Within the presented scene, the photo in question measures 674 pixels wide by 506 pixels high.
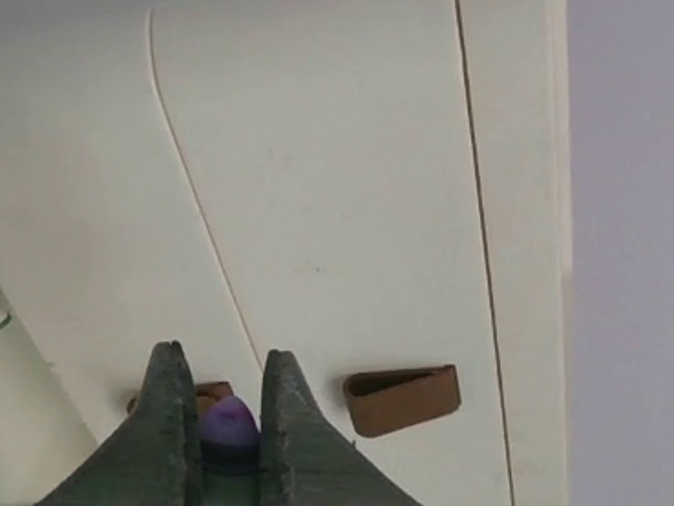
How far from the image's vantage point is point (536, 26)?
187 mm

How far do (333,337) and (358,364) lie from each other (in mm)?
15

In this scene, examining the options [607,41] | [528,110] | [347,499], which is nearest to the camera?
[347,499]

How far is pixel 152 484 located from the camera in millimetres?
83

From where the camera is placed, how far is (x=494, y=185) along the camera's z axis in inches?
8.34

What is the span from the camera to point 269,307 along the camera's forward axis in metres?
0.243

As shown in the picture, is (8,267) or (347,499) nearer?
(347,499)

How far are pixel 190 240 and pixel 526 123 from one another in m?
0.098

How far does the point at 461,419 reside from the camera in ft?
0.890

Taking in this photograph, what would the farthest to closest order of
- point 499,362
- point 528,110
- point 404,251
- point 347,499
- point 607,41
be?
point 607,41 → point 499,362 → point 404,251 → point 528,110 → point 347,499

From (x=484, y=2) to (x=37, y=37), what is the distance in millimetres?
116

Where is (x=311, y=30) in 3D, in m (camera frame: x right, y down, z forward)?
(-0.007, -0.054, 0.192)

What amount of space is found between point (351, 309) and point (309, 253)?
0.025 metres

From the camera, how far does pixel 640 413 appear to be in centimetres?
60.1

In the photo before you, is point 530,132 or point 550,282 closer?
point 530,132

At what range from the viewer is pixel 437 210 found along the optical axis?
0.218 m

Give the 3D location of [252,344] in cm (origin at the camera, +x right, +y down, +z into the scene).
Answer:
(-2.8, 3.0, 25.4)

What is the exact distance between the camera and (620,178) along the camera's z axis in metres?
0.554

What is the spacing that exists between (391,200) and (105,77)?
8.3 cm

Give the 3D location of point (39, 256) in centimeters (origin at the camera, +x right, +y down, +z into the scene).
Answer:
(-9.3, 0.1, 23.6)

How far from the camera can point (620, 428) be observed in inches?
23.88

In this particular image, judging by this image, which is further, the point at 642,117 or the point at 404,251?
the point at 642,117

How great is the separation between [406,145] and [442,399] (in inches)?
3.70
